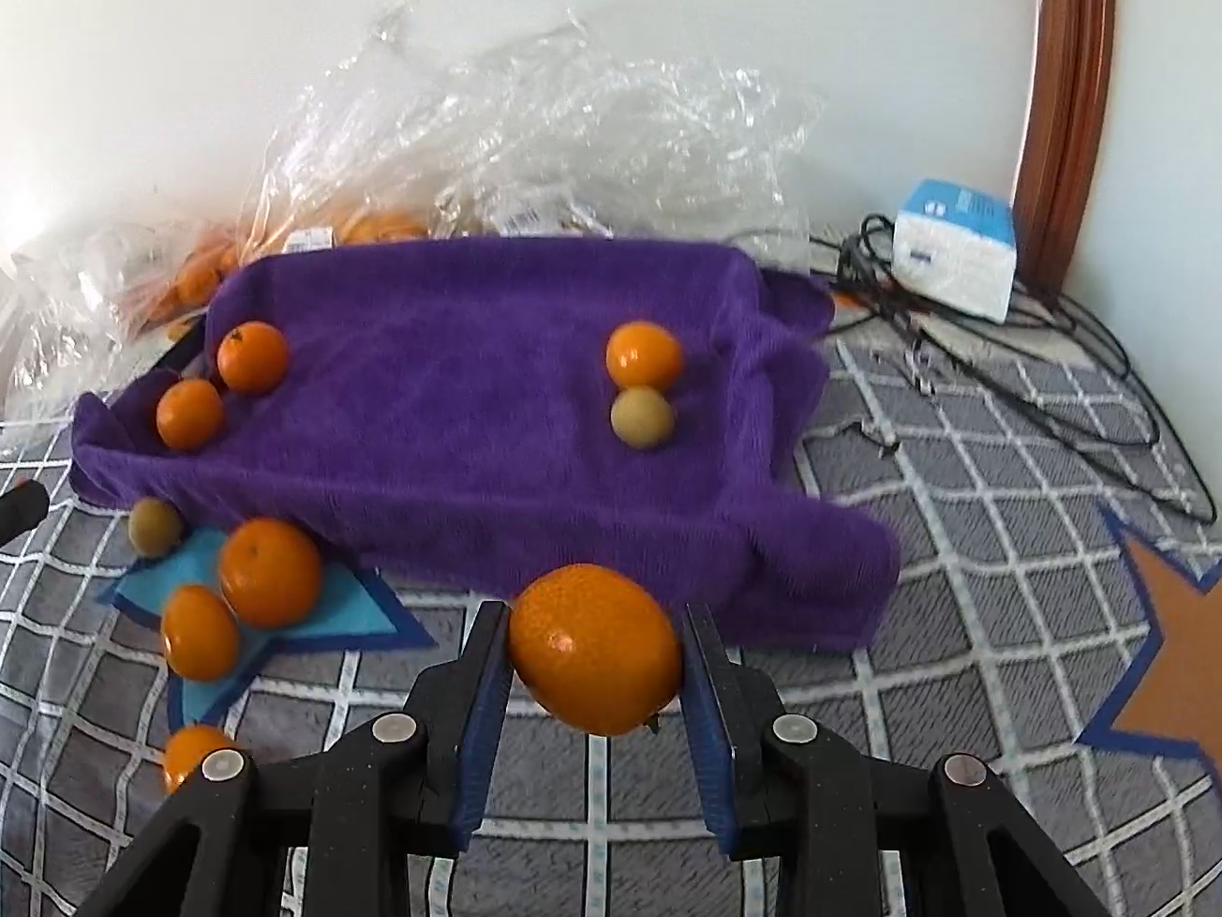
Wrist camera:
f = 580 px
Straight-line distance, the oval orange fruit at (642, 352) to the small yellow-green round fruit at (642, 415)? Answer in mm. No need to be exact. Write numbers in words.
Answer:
thirty-four millimetres
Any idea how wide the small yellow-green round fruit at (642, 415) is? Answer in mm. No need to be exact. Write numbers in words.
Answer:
twenty-six millimetres
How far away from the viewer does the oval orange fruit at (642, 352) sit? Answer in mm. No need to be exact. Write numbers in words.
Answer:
two hundred forty-four millimetres
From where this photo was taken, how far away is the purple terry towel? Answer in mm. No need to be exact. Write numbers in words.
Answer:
two hundred fifty-two millimetres
